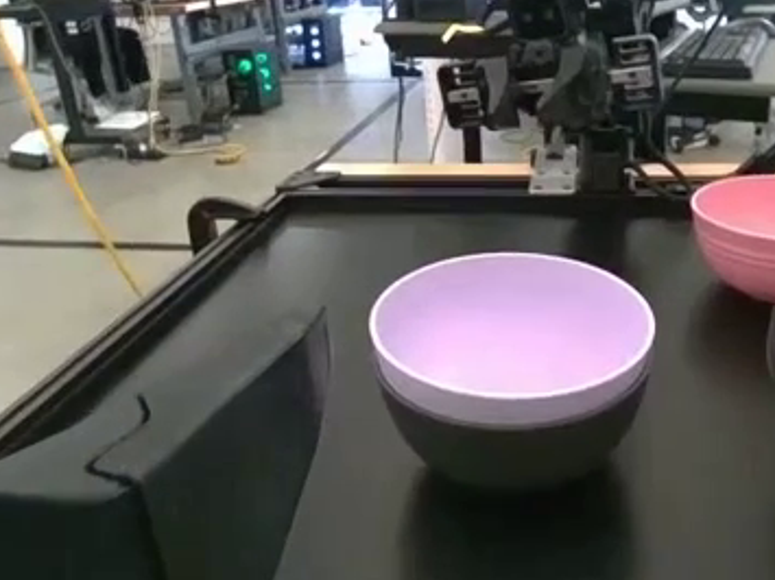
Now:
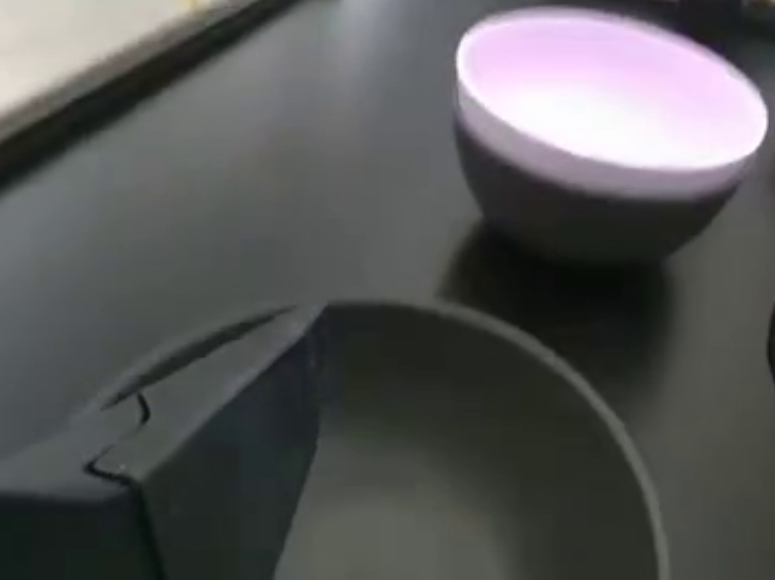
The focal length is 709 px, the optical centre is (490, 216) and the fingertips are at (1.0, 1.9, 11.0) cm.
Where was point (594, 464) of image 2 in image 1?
out of view
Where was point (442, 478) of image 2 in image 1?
out of view
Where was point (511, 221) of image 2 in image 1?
[452, 467]
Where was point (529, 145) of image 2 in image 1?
[452, 399]
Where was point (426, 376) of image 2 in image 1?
out of view
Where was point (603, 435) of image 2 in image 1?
out of view
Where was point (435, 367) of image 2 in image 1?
out of view
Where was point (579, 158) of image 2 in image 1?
[500, 400]
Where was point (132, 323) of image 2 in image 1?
out of view
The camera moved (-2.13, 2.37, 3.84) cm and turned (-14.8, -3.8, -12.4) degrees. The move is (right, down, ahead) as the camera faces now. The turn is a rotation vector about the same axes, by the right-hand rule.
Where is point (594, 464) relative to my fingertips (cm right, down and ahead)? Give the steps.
Same point in image 1: out of view, so can't triangulate
Estimated depth ≈ 21.7 cm
Right of the camera = (x - centre x) * depth / focal length = (594 - 490) * 21.7 / 709 = 3.2 cm
Down from the camera = (y - centre y) * depth / focal length = (464 - 216) * 21.7 / 709 = 7.6 cm
From the fingertips = (right, down, depth) - fingertips = (3.2, 7.6, 21.7) - (1.0, 1.9, 11.0) = (2.2, 5.7, 10.7) cm
Would the fingertips close on that exact spot? no
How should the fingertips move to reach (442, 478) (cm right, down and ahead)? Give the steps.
Same point in image 1: out of view, so can't triangulate
Estimated depth ≈ 25.5 cm
Right of the camera = (x - centre x) * depth / focal length = (442 - 490) * 25.5 / 709 = -1.7 cm
Down from the camera = (y - centre y) * depth / focal length = (478 - 216) * 25.5 / 709 = 9.4 cm
From the fingertips = (right, down, depth) - fingertips = (-1.7, 9.4, 25.5) - (1.0, 1.9, 11.0) = (-2.7, 7.5, 14.5) cm
Would the fingertips close on that exact spot? no
